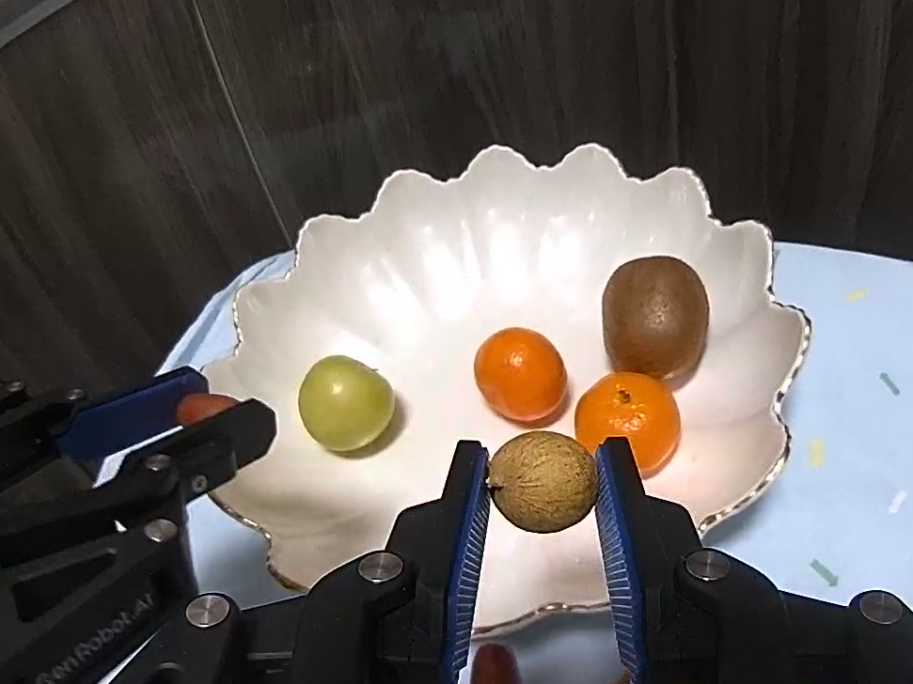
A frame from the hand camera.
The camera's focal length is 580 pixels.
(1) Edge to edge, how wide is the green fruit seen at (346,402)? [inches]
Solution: 1.9 inches
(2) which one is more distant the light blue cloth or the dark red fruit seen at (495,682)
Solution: the light blue cloth
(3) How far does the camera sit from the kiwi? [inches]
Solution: 10.2 inches
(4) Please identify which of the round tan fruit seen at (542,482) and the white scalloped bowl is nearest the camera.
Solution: the round tan fruit
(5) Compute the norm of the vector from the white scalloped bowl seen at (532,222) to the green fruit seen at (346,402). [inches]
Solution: 6.3 inches
